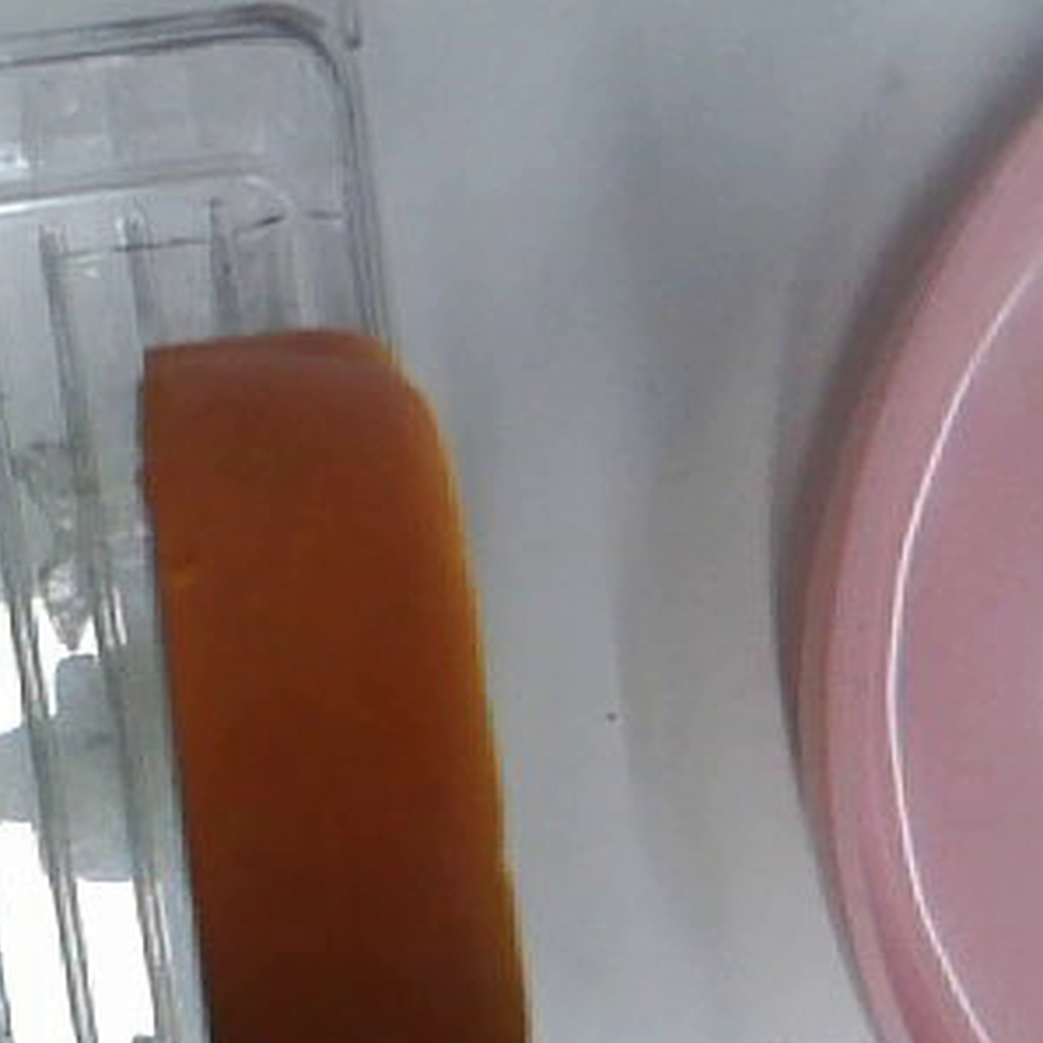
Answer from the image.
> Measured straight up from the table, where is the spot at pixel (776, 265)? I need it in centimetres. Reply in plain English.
It's 0 cm up.
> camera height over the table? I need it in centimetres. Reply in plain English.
It's 23 cm up.
